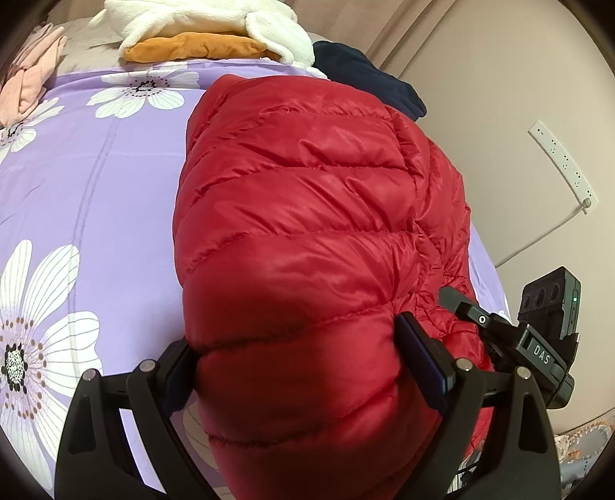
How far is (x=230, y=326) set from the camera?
2.97 inches

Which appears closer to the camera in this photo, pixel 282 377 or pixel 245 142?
pixel 282 377

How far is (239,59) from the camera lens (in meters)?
0.32

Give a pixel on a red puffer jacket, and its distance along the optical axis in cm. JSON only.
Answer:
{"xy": [315, 239], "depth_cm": 8.3}

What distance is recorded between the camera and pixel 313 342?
0.07 meters

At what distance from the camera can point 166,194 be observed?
211 millimetres

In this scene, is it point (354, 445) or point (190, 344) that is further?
point (190, 344)

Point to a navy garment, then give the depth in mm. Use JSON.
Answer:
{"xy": [365, 73], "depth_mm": 425}

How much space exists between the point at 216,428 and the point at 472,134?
1367 mm

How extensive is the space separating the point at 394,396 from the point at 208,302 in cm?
8.2

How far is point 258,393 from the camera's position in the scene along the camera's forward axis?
0.07 m

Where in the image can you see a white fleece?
(200, 23)

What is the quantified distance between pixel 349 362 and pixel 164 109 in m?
0.42

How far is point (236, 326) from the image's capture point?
0.07 m

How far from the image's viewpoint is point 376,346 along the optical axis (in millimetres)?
84

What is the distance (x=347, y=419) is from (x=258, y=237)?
7.3 cm

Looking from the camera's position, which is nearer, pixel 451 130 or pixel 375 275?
pixel 375 275

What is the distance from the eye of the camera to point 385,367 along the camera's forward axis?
0.273 feet

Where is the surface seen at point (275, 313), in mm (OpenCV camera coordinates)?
(-10, 20, 75)

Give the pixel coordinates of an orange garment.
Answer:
(196, 48)

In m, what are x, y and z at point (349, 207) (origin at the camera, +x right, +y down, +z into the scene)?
(0.017, -0.017, 0.091)
